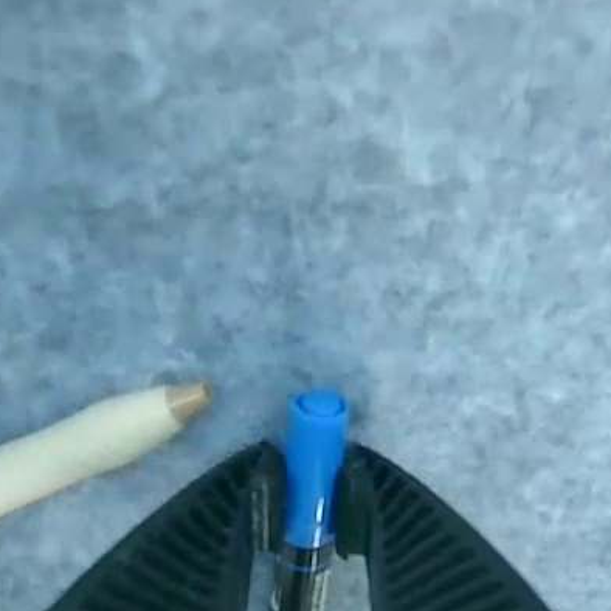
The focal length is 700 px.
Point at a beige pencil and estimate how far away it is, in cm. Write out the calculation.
Position in the image: (28, 472)
Endpoints: (8, 443), (33, 501)
Size in pixels = √((33 - 8)² + (501 - 443)²) = 63 px
True size ≈ 1.1 cm
Depth = focal length · true size / size in pixels = 700 · 1.1 / 63 = 12.2 cm
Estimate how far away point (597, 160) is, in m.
0.10
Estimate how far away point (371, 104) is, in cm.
9.2
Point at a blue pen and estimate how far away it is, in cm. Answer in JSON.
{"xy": [317, 441], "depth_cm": 10.9}
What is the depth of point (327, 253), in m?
0.10
